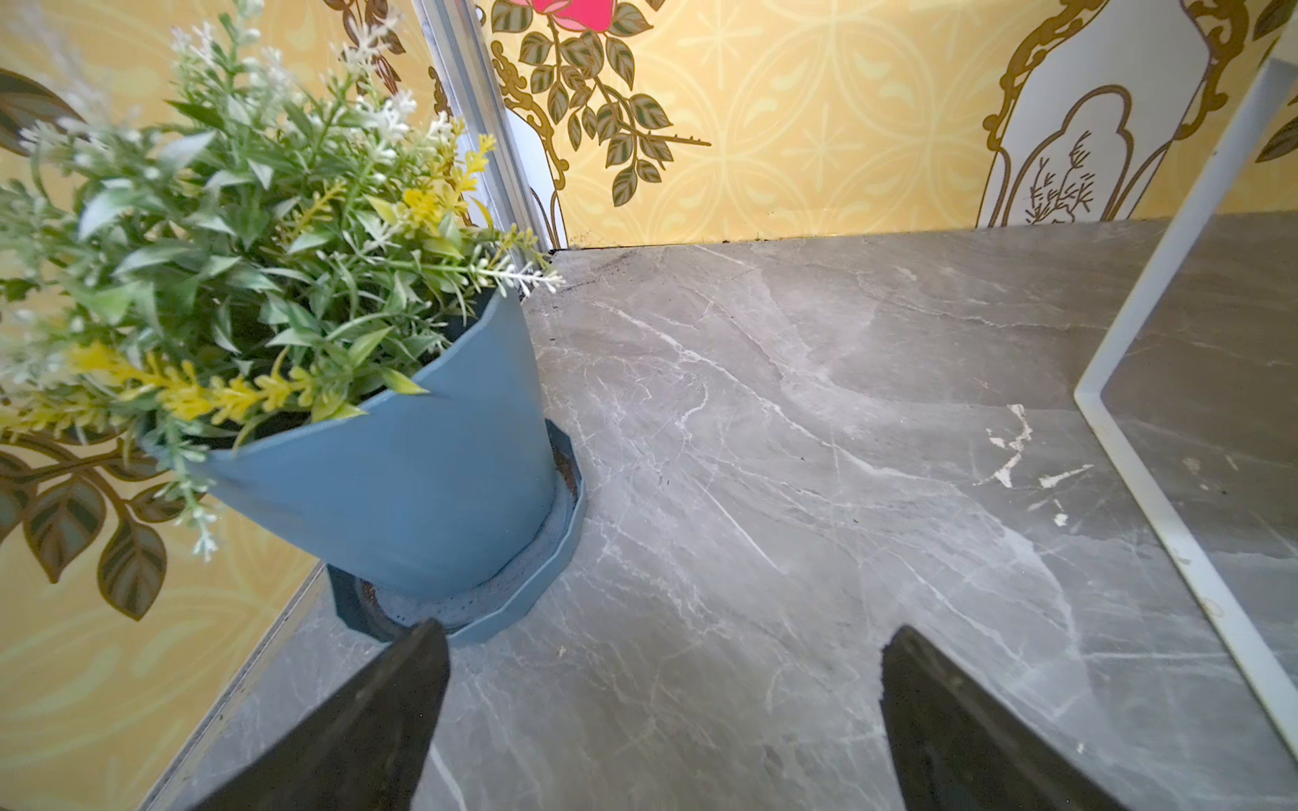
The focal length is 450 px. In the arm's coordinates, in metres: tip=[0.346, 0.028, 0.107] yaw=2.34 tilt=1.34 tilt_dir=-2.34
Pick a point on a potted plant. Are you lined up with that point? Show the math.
Potted plant: pixel (422, 457)
Spot straight below the gripper: (694, 781)
Error right in the image: about -0.082 m
Error up in the image: about 0.065 m
Image right, in the arm's axes = (cos(yaw), sin(yaw)) = (cos(2.34), sin(2.34)) = (-0.696, 0.718)
Image up, in the arm's axes = (-sin(yaw), cos(yaw)) = (-0.718, -0.696)
Move = error right * image right + error up * image up = -0.082 * (-0.696, 0.718) + 0.065 * (-0.718, -0.696) = (0.010, -0.104) m
Goal = tip + move = (0.346, 0.028) + (0.010, -0.104) = (0.356, -0.076) m
Distance to move = sqrt(0.010^2 + (-0.104)^2) = 0.104 m
Lined up (within 0.02 m)? 0.104 >= 0.02, so no
